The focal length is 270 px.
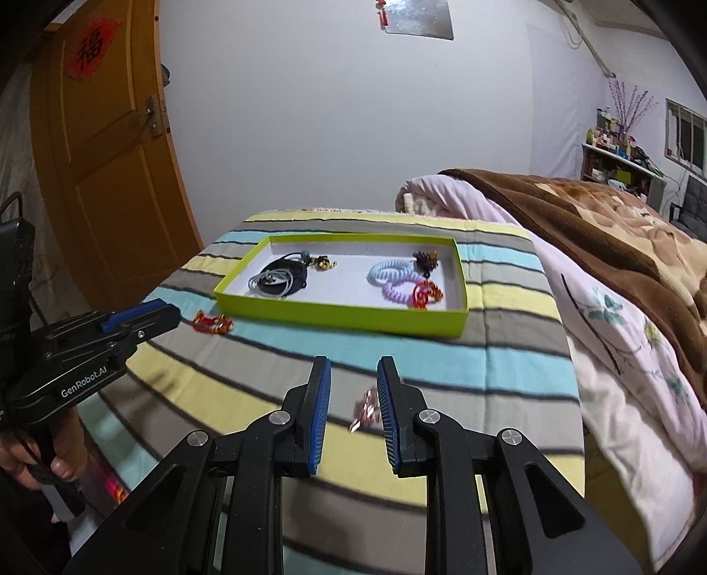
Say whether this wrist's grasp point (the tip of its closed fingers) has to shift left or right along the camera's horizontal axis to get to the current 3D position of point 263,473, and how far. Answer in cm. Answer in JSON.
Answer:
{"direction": "left", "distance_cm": 2.3}

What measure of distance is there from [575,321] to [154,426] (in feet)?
1.897

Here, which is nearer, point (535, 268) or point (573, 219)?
point (535, 268)

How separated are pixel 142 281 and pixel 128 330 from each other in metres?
1.348

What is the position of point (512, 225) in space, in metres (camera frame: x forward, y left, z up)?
(0.425, -0.295, 0.131)

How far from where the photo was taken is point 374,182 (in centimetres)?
134.0

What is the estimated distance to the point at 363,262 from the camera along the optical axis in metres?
0.370

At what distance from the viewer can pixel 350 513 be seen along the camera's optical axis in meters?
0.135

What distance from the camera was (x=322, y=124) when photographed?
1.116 m

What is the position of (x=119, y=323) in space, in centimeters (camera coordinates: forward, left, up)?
(13.0, 15.2, -1.7)

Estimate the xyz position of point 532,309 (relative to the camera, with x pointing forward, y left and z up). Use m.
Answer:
(0.257, -0.202, -0.014)

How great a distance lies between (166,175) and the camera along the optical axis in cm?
81.5

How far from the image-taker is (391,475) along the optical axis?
156 millimetres

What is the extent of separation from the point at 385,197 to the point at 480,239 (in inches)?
43.72

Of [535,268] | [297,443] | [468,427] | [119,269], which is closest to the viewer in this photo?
[297,443]

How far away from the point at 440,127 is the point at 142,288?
5.920ft

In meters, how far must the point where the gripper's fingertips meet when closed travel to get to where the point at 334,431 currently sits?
0.089

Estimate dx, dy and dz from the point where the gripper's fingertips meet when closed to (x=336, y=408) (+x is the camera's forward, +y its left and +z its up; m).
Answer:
(0.075, 0.013, -0.052)

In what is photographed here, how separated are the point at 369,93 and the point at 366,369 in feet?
4.382

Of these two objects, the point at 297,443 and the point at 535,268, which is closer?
the point at 297,443

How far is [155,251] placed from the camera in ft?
3.323

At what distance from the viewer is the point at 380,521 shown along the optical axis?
5.09 inches

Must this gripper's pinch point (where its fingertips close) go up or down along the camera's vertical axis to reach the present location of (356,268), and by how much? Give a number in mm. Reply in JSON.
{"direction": "up", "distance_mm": 75}

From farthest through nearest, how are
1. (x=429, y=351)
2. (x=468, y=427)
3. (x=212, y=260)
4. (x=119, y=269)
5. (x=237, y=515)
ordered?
1. (x=119, y=269)
2. (x=212, y=260)
3. (x=429, y=351)
4. (x=468, y=427)
5. (x=237, y=515)

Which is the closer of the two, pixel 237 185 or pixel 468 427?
pixel 468 427

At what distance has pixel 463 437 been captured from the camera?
0.065m

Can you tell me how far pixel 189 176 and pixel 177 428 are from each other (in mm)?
1377
